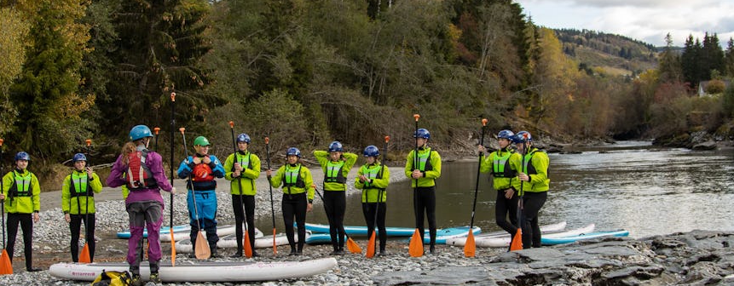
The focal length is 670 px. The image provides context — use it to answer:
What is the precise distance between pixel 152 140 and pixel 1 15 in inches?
530

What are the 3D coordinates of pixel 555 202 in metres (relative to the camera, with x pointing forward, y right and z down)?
(23.33, 6.50, 2.05)

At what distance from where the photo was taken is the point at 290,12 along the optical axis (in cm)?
4341

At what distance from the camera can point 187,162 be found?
1031 centimetres

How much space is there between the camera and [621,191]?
25.9m

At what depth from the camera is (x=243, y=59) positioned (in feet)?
131

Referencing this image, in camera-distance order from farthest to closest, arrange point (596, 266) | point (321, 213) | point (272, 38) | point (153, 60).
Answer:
point (272, 38) → point (153, 60) → point (321, 213) → point (596, 266)

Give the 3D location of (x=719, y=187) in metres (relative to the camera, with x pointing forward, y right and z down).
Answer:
(26.39, 13.64, 1.74)

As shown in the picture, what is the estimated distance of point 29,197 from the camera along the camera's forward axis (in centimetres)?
1021

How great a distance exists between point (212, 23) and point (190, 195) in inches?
1092

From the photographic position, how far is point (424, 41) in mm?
49056

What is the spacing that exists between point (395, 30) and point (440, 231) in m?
34.9

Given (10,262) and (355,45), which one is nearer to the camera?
(10,262)

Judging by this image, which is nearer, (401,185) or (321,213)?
(321,213)

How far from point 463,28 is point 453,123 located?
48.3 ft

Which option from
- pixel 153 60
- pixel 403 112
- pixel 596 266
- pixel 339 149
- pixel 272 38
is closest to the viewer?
pixel 596 266

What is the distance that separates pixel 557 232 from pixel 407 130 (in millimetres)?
32694

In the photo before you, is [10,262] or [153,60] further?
[153,60]

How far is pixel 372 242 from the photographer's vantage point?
36.9 feet

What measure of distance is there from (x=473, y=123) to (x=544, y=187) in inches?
1691

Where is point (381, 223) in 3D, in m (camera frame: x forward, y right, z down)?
(11.05, 0.24, 1.33)

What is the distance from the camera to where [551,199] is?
24167mm

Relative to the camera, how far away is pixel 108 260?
11.9m
